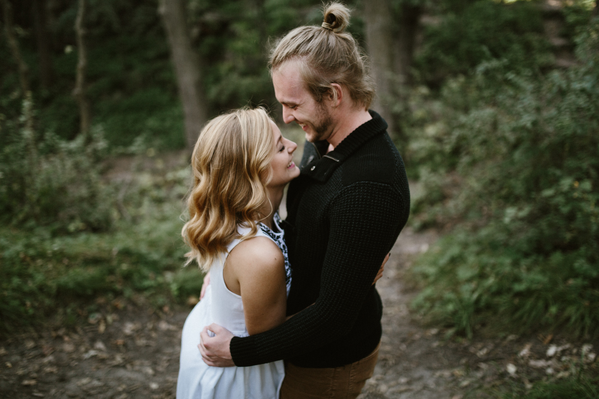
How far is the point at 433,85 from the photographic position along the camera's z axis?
1123 centimetres

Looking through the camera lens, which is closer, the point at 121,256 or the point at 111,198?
the point at 121,256

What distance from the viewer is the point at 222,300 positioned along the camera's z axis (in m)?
1.79

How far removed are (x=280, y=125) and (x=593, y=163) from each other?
26.1 feet

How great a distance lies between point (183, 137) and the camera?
11875 millimetres

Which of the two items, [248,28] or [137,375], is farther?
[248,28]

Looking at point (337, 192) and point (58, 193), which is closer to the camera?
point (337, 192)

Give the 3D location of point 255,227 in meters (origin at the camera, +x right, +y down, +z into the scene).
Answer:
(-0.20, 0.13, 1.71)

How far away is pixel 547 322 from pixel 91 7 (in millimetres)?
14655

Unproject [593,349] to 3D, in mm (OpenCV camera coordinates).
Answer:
(2311, 1178, 2994)

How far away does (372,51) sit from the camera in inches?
313

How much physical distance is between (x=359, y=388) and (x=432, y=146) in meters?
6.07

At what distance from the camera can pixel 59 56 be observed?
47.2ft

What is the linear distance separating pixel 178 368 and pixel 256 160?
2.53 metres

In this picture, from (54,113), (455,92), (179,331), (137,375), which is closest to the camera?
(137,375)

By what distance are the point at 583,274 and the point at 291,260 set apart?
297cm

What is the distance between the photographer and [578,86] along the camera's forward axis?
3.42 m

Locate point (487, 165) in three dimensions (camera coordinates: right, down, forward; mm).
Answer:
(2372, -425, 4789)

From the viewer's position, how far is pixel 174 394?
3.12 meters

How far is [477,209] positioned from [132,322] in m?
4.33

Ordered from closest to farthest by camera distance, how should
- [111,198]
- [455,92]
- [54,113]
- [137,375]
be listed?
1. [137,375]
2. [111,198]
3. [455,92]
4. [54,113]

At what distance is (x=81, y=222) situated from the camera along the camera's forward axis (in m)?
5.17

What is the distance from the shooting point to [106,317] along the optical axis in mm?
3812
